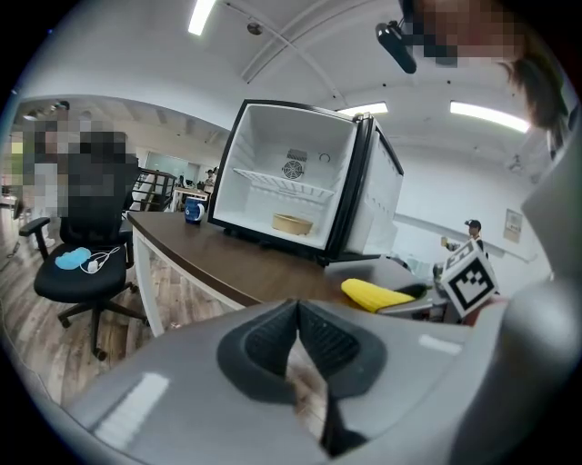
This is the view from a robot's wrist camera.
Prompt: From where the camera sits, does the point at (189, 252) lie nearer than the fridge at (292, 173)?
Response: yes

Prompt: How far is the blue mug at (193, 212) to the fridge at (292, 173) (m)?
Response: approximately 0.429 m

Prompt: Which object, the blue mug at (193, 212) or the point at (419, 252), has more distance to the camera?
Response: the point at (419, 252)

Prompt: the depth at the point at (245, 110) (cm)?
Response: approximately 36.6 cm

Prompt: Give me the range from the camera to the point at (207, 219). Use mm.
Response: approximately 425 mm

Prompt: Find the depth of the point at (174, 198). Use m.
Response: approximately 2.460 m

